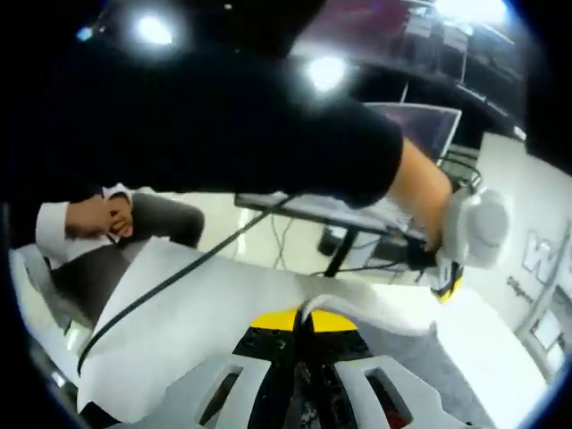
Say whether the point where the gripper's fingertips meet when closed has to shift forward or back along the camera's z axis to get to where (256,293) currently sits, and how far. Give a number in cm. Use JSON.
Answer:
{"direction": "forward", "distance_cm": 9.2}

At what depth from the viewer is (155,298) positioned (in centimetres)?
14.0

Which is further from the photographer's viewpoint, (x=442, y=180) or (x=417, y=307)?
(x=417, y=307)

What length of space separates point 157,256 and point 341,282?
0.29m

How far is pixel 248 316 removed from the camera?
0.18 meters

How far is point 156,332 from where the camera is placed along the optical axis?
0.361ft

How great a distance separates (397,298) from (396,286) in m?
0.06

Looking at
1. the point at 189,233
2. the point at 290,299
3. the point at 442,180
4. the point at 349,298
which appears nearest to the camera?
the point at 442,180

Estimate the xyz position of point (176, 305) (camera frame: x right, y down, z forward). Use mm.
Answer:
(-121, 82, 149)

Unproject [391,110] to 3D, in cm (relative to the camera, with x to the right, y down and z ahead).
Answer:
(21.5, -25.7, 33.9)

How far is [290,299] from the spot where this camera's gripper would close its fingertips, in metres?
0.12

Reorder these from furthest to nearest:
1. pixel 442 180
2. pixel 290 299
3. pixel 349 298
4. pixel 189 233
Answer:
pixel 189 233
pixel 349 298
pixel 290 299
pixel 442 180

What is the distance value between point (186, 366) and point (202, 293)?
9.1 centimetres

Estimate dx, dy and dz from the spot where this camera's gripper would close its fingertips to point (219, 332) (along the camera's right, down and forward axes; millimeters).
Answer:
(-85, 48, 20)

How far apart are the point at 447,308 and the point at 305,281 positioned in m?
0.43

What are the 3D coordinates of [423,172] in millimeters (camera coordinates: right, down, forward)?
(113, -45, 141)

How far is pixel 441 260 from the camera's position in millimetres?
162

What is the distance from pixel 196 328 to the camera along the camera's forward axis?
138mm

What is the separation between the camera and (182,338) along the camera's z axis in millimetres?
121

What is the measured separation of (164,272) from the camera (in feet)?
0.58

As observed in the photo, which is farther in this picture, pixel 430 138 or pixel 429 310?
pixel 429 310

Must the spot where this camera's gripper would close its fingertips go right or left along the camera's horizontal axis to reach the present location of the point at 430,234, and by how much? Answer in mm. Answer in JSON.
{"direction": "right", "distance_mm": 129}

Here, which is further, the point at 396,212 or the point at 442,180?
the point at 396,212

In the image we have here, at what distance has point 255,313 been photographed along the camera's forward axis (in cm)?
18.9

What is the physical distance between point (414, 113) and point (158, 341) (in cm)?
51.5

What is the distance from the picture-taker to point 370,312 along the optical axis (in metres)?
0.26

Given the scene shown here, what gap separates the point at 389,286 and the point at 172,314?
0.40 meters
